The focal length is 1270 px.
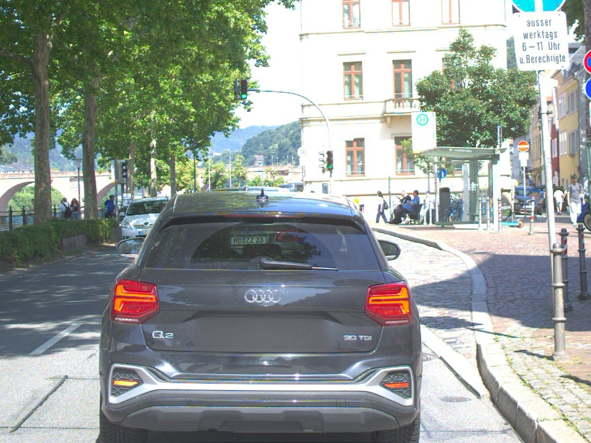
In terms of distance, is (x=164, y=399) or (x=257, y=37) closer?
(x=164, y=399)

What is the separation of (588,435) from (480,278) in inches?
504

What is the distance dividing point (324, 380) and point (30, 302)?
12.6m

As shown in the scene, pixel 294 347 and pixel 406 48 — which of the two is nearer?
pixel 294 347

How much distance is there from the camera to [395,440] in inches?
257

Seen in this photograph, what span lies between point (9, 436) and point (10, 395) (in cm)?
155

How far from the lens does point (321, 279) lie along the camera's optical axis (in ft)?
21.0

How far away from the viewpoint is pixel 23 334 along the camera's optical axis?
13.9 metres

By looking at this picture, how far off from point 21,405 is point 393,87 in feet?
200

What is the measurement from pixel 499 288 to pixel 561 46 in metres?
6.81

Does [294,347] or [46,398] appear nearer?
[294,347]

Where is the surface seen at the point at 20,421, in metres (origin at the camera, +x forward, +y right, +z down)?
(8.25, -1.79, 1.30)

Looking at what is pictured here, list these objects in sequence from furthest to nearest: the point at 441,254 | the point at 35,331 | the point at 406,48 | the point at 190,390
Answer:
the point at 406,48 > the point at 441,254 > the point at 35,331 > the point at 190,390

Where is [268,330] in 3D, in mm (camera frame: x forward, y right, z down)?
(6369, -134, 543)

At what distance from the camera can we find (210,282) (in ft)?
21.1

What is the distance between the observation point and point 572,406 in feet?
25.6

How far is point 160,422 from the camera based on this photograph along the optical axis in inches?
249

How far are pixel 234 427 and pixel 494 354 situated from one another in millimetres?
4615

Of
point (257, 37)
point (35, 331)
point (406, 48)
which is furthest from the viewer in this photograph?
point (406, 48)

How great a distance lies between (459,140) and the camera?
4361 cm

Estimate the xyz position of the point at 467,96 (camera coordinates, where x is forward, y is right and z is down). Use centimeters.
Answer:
(4327, 586, -422)

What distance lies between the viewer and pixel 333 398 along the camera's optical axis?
6.30 m

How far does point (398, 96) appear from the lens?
6867 cm
